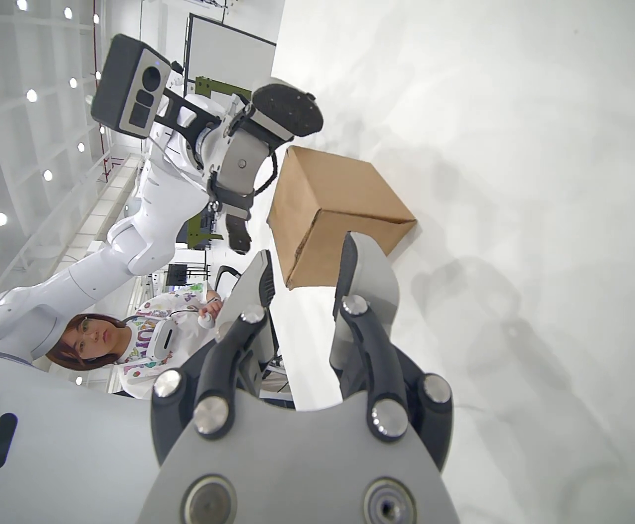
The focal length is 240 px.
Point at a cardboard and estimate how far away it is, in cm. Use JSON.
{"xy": [325, 195], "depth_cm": 15.5}
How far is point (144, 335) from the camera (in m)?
0.906
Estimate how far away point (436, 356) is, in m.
0.156
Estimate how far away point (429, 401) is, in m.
0.064
